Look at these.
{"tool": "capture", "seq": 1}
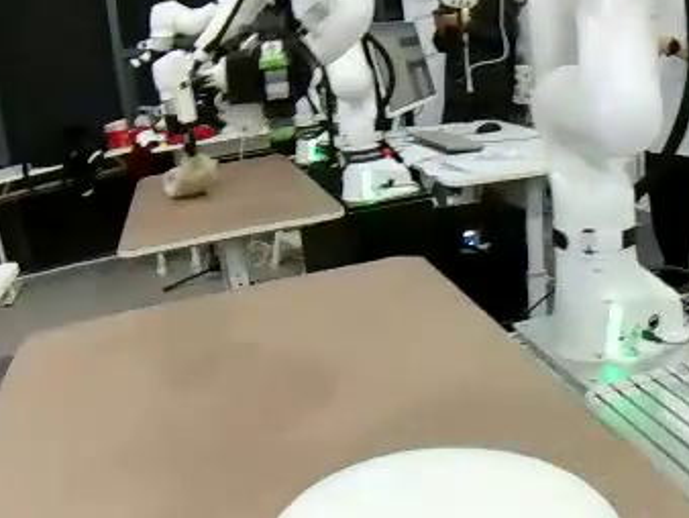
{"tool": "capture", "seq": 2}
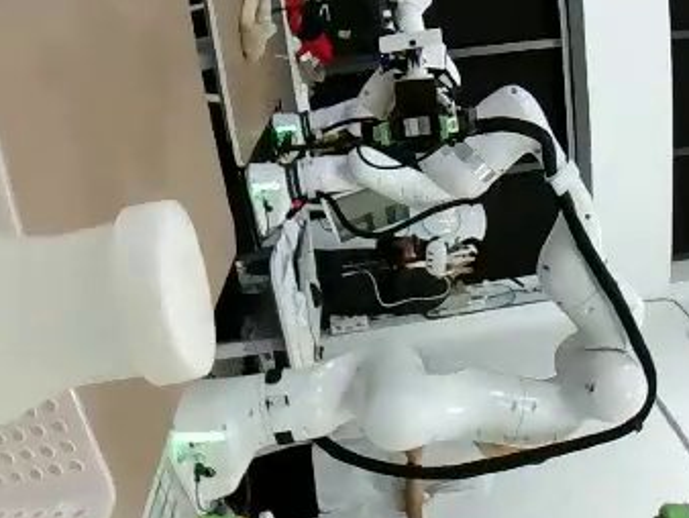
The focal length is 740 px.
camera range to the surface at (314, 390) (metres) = 1.06
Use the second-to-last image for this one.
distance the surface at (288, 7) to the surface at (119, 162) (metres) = 3.38
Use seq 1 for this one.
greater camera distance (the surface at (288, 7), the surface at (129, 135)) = surface at (129, 135)
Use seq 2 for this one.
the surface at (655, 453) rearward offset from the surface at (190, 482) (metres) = 2.57
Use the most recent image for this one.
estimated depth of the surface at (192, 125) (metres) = 0.98
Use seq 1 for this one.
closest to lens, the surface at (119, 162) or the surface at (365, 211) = surface at (365, 211)
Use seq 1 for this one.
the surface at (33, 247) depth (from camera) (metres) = 4.35
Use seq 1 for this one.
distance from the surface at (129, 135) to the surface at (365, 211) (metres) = 2.31
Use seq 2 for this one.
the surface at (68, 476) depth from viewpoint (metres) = 0.34
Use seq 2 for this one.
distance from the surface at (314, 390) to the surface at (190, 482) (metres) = 0.23
